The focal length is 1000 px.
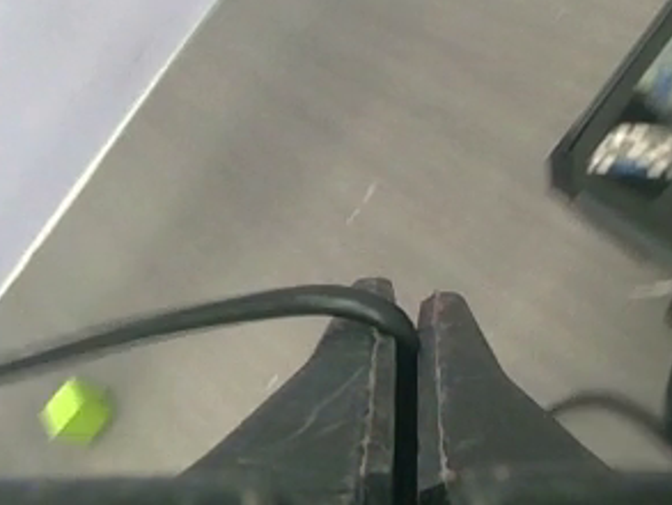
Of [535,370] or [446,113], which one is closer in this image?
[535,370]

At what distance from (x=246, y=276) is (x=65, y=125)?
290 millimetres

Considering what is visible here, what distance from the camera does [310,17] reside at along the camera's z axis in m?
0.663

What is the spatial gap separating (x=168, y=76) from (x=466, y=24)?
260 millimetres

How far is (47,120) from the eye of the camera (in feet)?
2.639

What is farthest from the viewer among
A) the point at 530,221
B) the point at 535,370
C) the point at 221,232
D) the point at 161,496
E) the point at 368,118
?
the point at 221,232

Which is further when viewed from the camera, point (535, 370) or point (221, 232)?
point (221, 232)

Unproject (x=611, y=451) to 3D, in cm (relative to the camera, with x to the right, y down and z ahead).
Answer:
(11.8, 8.5, 42.1)

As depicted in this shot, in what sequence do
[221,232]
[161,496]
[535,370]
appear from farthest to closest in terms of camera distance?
[221,232], [535,370], [161,496]

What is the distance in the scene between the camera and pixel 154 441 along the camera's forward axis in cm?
59.7

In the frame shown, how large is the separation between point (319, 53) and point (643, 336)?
12.06 inches

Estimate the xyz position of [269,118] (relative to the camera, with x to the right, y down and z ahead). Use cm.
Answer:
(-4.1, -8.8, 64.9)

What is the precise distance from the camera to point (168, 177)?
689 millimetres

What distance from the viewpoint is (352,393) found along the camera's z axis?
101mm

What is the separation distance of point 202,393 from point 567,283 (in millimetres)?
232

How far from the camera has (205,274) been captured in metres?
0.628

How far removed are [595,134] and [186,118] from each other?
355mm

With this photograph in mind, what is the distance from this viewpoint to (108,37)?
31.42 inches

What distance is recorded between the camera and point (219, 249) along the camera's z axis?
629 millimetres

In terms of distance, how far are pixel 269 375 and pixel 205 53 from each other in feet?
0.888

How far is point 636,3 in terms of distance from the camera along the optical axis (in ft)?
1.642

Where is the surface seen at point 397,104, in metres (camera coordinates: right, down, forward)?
(0.038, -0.088, 0.582)

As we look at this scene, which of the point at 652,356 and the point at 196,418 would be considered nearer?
the point at 652,356
